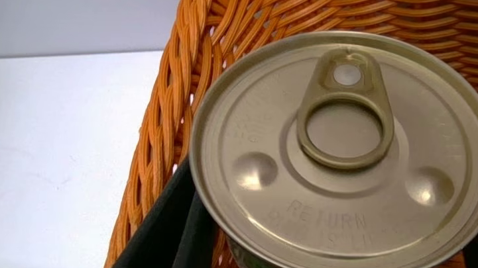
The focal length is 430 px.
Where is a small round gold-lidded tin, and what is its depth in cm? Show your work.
Pixel: (348, 153)
Endpoints: (232, 66), (445, 260)
Span in the image = sqrt((445 - 232)**2 + (260 - 66)**2) = 288 px
True span ~ 6.4 cm
Depth = focal length * true span / span in the image = 430 * 6.4 / 288 = 9.6 cm
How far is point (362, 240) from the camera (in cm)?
8.5
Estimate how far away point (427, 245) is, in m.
0.084
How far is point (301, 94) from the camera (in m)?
0.103
